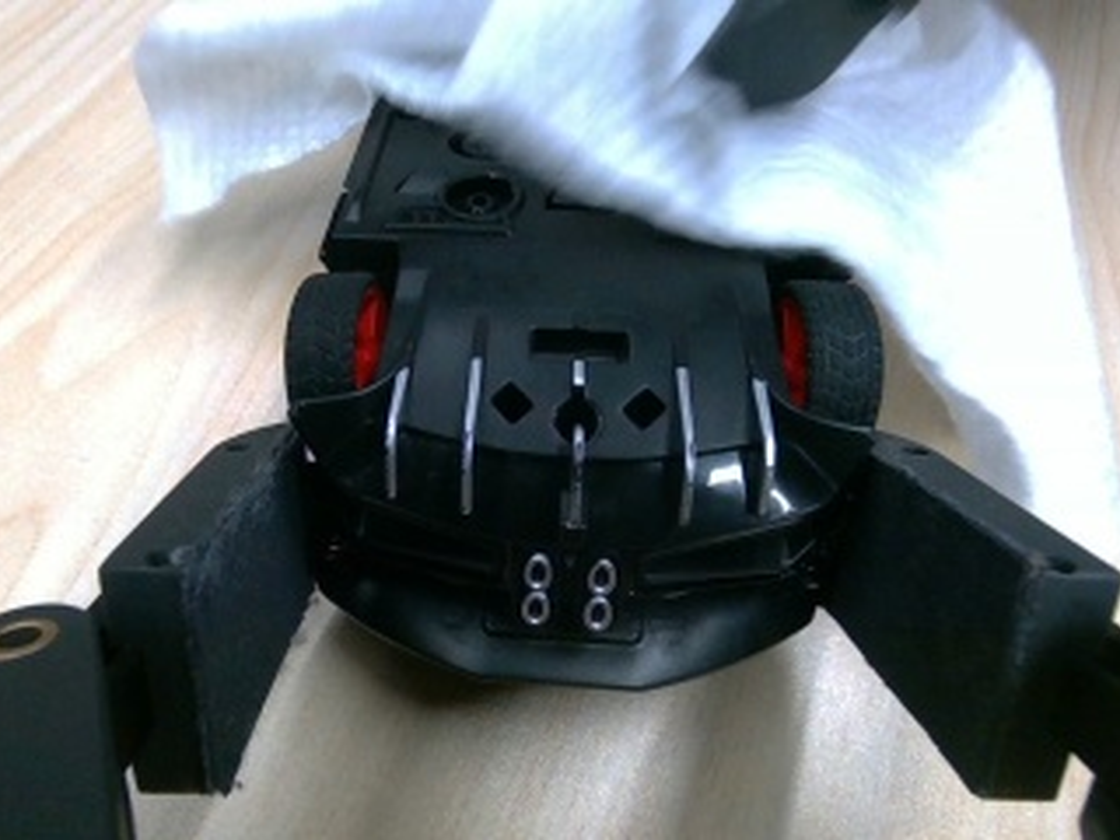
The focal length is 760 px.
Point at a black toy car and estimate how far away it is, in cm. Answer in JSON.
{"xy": [582, 386], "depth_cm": 7.6}
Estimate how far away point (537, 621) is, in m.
0.078
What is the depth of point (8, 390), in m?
0.128
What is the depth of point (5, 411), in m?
0.126
